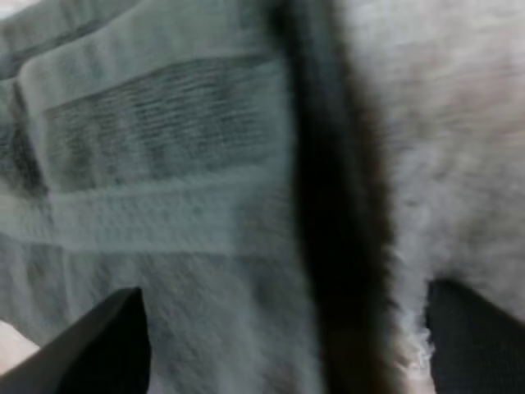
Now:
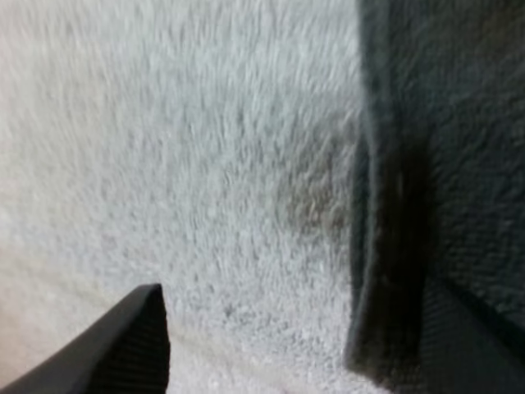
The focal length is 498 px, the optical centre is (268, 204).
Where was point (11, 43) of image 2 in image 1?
out of view
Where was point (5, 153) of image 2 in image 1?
out of view
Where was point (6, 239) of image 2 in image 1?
out of view
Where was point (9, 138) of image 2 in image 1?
out of view
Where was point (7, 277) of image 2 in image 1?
out of view
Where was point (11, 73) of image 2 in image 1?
out of view
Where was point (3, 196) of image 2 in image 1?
out of view
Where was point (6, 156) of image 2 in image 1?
out of view
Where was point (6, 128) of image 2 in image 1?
out of view
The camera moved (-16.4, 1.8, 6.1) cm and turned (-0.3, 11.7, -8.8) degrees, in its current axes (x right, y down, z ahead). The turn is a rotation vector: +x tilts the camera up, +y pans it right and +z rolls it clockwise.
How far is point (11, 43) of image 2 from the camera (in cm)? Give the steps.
Same point in image 1: out of view, so can't triangulate
Estimated depth ~ 23.0 cm
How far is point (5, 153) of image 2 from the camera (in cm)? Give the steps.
Same point in image 1: out of view, so can't triangulate
Estimated depth ~ 25.5 cm
